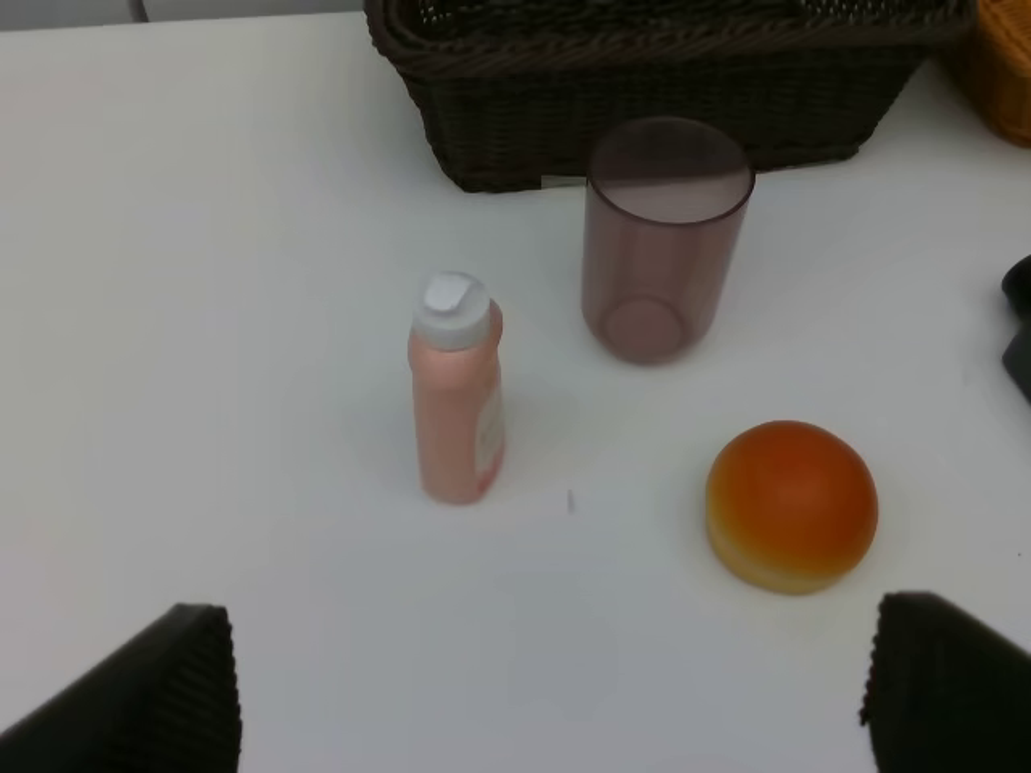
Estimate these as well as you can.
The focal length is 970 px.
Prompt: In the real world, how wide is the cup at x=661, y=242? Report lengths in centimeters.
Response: ~6.4 cm

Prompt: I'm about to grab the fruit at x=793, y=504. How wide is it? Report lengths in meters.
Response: ~0.065 m

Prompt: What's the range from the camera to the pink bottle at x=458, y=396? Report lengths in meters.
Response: ~0.352 m

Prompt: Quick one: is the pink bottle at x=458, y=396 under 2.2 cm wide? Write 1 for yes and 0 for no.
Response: 0

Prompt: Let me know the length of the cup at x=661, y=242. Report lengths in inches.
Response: ~4.4 in

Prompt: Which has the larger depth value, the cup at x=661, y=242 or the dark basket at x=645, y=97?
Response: the dark basket

